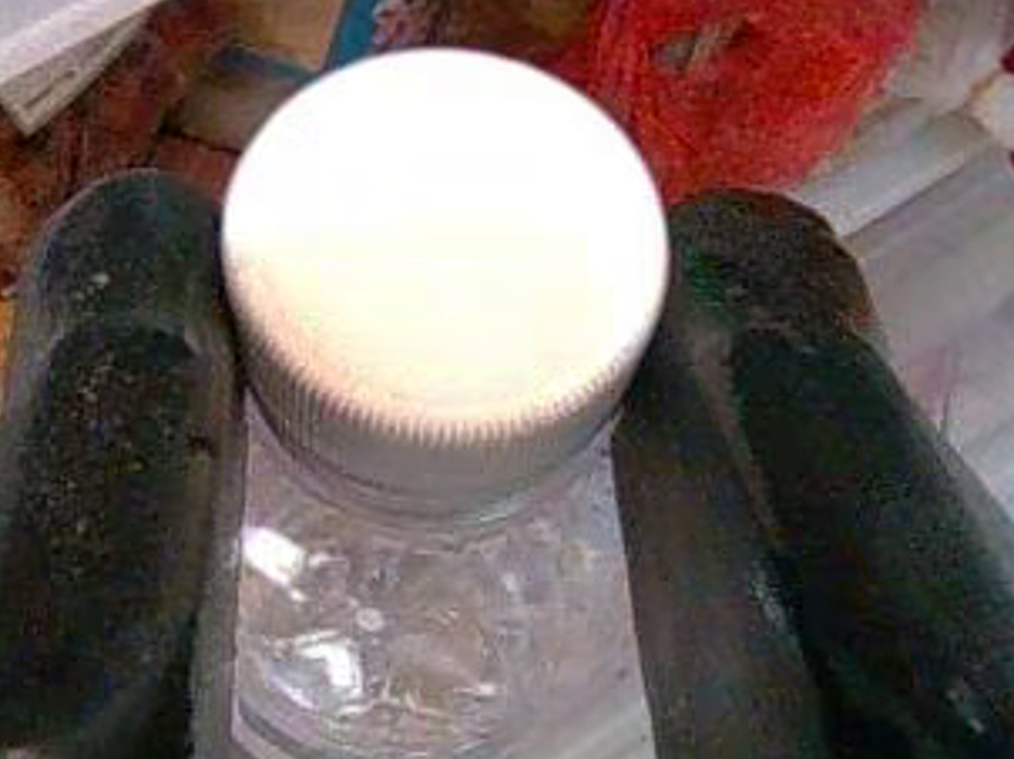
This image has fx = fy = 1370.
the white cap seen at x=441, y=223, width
Around 2.8 cm, I'd say.
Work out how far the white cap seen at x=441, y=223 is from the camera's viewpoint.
About 8.7 cm.
